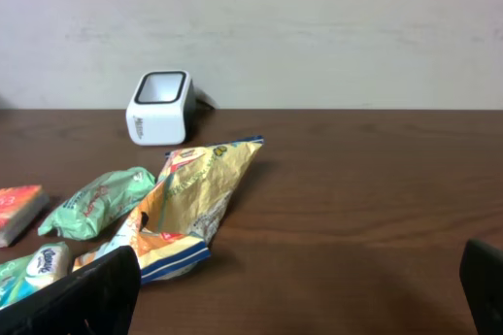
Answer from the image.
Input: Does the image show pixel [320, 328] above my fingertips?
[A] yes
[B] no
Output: B
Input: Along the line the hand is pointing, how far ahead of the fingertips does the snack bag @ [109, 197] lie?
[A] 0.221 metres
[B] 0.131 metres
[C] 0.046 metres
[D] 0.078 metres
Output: A
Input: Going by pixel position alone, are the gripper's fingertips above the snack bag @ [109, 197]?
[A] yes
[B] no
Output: B
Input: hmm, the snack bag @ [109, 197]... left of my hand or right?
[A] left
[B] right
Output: A
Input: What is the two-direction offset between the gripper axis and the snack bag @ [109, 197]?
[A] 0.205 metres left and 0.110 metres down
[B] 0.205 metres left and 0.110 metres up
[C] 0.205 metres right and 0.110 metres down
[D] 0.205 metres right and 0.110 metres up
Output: A
